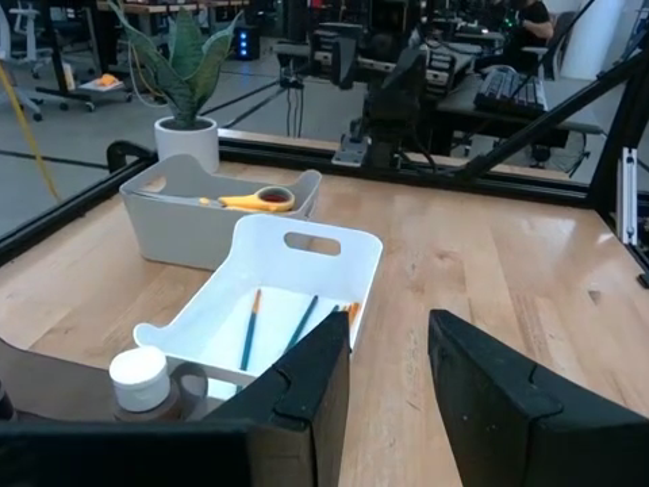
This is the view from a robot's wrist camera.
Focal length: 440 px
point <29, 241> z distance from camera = 0.506m
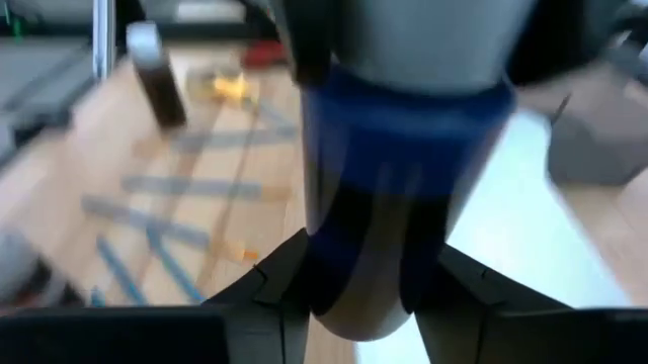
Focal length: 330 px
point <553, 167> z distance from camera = 0.288m
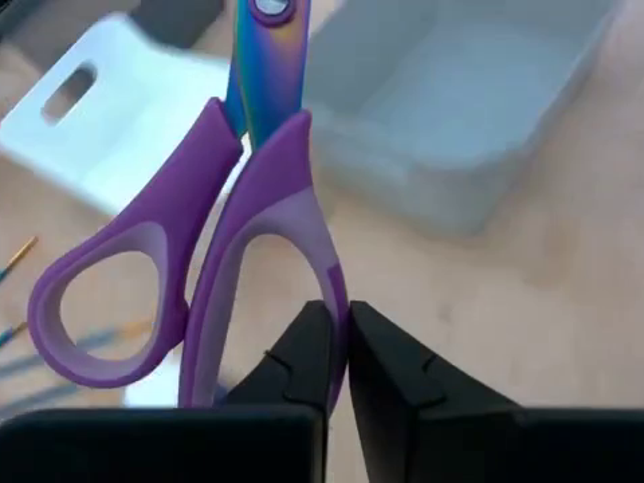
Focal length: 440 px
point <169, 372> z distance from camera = 0.261m
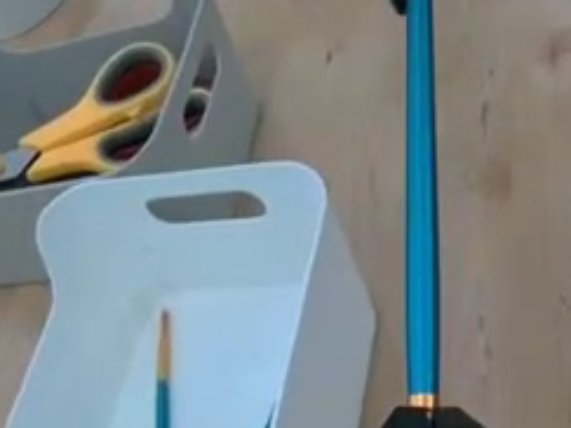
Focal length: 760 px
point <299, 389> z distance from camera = 0.250m
